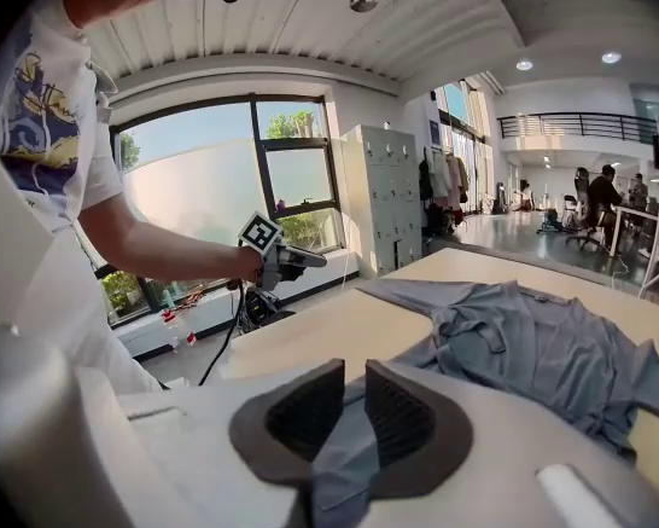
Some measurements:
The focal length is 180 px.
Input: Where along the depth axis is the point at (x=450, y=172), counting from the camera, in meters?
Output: approximately 2.519 meters
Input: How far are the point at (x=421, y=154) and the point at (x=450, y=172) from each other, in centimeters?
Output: approximately 59.2 centimeters
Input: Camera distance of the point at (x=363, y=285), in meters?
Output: approximately 0.609 meters
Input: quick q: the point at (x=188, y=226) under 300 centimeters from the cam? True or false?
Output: true
